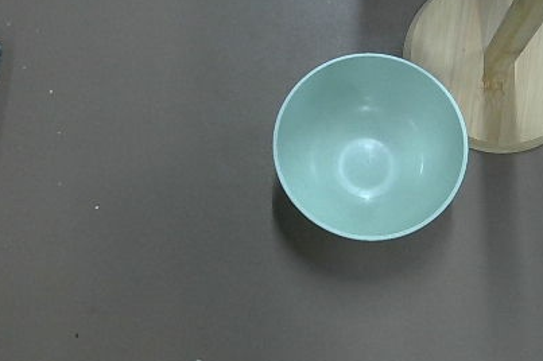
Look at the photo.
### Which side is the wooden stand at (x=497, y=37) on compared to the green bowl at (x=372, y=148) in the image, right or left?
Right.

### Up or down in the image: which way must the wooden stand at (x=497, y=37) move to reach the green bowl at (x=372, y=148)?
Down.

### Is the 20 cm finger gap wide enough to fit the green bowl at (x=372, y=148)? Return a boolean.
True

